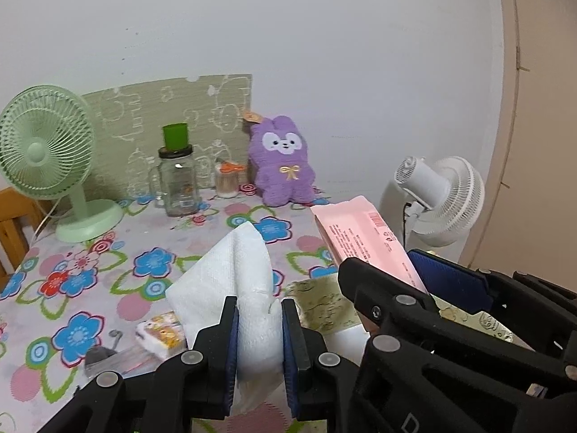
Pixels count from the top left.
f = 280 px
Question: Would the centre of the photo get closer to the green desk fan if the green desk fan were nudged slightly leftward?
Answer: no

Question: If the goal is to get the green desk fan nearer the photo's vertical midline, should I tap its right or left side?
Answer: left

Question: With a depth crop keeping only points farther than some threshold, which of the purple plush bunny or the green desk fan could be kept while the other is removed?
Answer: the purple plush bunny

